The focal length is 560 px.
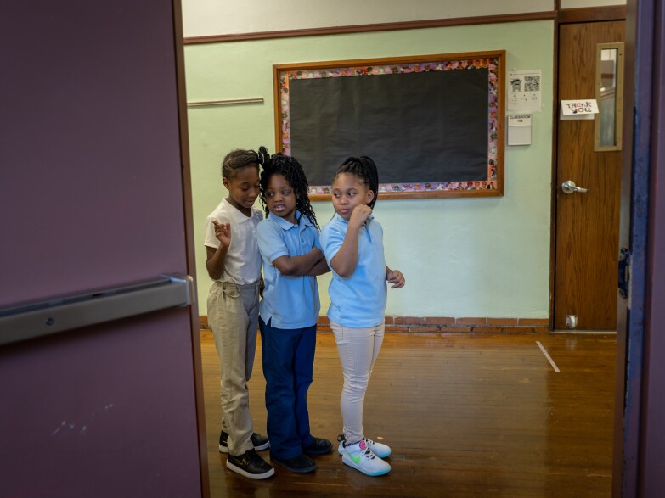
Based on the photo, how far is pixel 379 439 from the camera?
2.29 metres

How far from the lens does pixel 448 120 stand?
12.0 feet

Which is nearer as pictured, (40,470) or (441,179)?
(40,470)

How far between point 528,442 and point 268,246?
1.31m

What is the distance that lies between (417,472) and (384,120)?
2.38 meters

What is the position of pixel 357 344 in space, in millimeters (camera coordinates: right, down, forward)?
(88, 333, 1935)

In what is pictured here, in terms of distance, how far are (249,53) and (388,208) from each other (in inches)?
56.2

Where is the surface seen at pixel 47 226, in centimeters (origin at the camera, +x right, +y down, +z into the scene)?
(-41, -3, 80)

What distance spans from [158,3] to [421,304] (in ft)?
10.5

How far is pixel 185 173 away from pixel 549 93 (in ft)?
10.4

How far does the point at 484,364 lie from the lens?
10.5ft

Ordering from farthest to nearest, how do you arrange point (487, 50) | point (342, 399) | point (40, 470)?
point (487, 50) → point (342, 399) → point (40, 470)

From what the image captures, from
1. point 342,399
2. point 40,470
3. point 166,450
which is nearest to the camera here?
point 40,470

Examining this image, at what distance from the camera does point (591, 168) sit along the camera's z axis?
366cm

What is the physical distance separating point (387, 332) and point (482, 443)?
1.68m

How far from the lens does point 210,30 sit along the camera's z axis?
3.81 m

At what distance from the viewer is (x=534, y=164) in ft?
12.0

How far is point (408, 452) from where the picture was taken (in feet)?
7.14

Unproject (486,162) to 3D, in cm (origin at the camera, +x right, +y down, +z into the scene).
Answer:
(101, -57, 368)

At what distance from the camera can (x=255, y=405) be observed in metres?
2.65

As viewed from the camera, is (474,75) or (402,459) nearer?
(402,459)

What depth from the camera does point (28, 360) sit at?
788 millimetres
